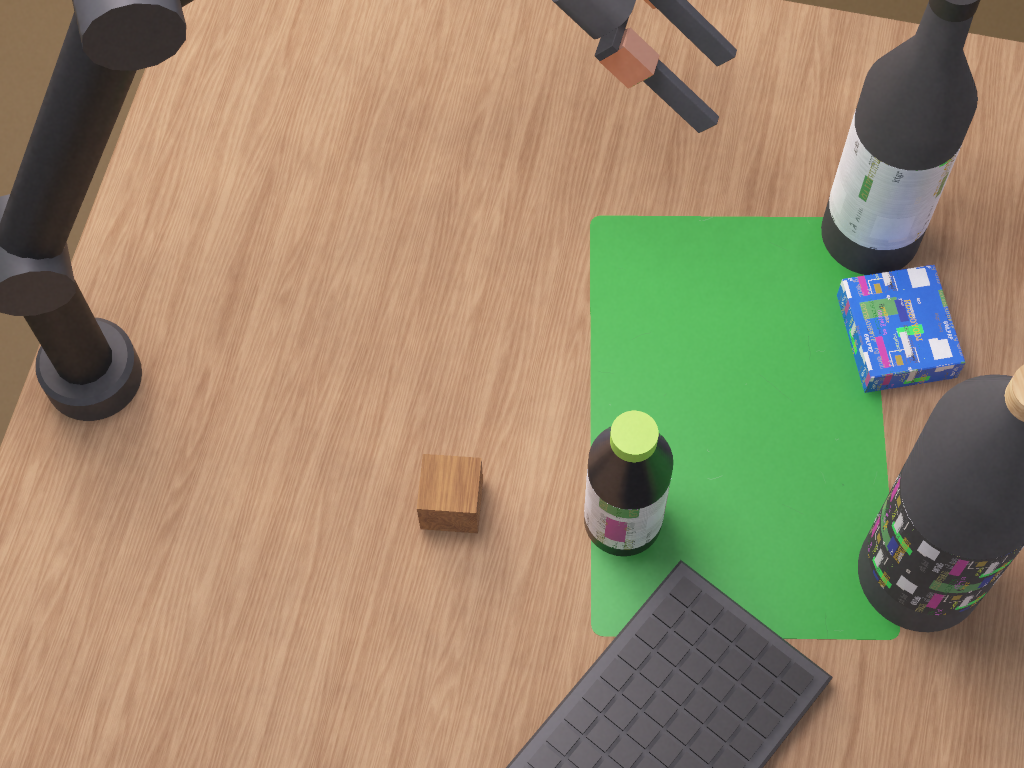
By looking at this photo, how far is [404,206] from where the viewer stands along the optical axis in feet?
4.326

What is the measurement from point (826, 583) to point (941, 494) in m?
0.221

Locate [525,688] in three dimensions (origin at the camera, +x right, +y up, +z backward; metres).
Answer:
(0.009, -0.208, -1.158)

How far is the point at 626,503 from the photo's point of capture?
1101mm

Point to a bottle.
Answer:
[902,144]

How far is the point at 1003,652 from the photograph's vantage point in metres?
1.164

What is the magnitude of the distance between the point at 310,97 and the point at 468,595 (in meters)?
0.437

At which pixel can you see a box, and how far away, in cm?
(900,328), 123.8 cm

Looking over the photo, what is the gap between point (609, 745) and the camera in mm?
1123

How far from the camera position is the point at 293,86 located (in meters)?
1.367

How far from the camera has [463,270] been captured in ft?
4.247

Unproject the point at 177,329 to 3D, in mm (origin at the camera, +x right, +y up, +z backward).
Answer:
(-252, 41, -1277)

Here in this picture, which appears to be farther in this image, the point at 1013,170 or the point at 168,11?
the point at 1013,170

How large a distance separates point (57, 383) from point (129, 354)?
0.180ft

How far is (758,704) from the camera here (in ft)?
3.729

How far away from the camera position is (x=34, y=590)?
1.192m

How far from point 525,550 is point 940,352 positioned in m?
0.334

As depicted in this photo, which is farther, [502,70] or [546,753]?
[502,70]

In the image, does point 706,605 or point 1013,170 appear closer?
point 706,605
